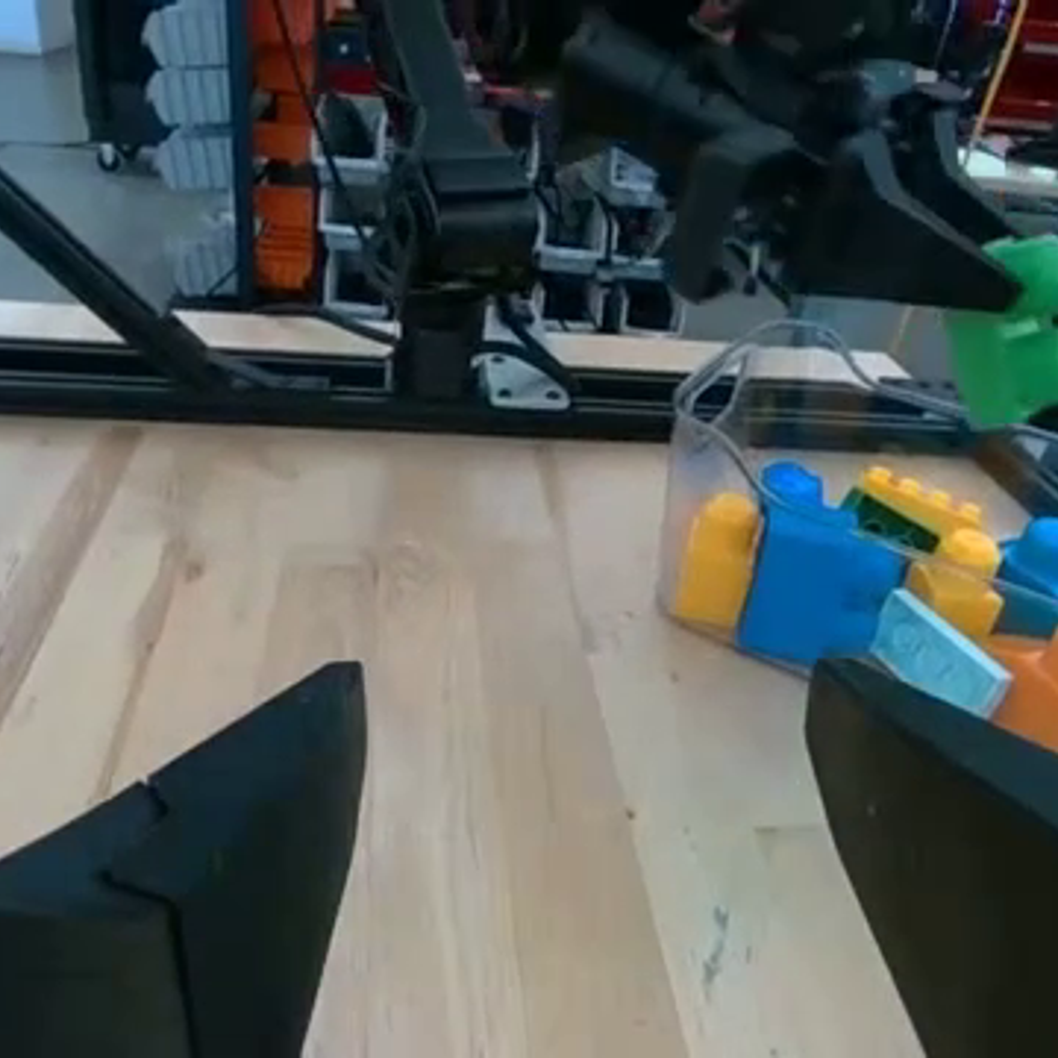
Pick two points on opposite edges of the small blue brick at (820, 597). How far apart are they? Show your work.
Actual span ≈ 7.0 cm
Edges: (810, 662), (835, 508)
Span in pixels = √((835 − 810)² + (662 − 508)²) = 156 px
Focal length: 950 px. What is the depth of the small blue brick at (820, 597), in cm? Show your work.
Depth = focal length × actual span / span in pixels = 950 × 7.0 / 156 = 42.6 cm
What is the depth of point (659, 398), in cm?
63.0
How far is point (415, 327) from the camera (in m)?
0.56
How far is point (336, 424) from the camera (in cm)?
57.7
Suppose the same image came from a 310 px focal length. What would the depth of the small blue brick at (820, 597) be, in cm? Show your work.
Depth = focal length × actual span / span in pixels = 310 × 7.0 / 156 = 13.9 cm
